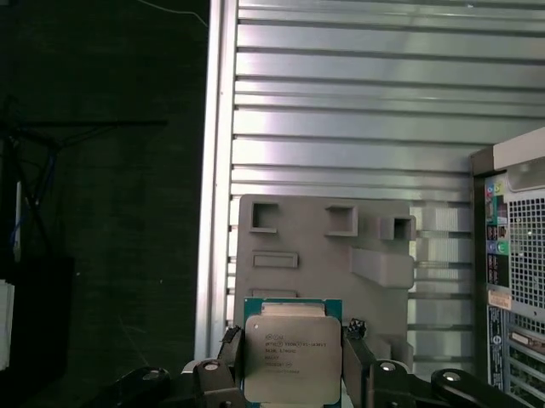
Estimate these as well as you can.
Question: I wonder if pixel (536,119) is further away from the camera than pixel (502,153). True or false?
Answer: True.

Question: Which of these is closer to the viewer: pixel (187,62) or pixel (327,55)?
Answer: Pixel (327,55).

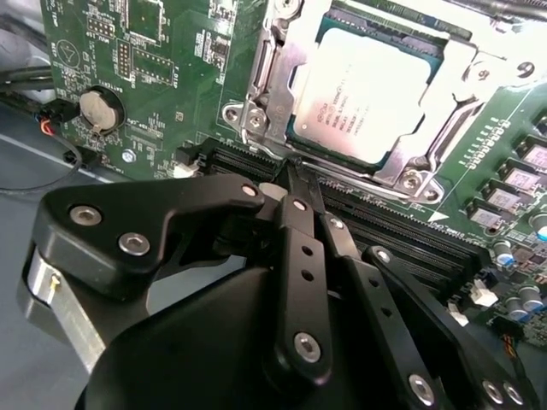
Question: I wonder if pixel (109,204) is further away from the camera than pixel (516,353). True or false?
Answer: False.

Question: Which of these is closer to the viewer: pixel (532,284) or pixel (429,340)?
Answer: Pixel (429,340).

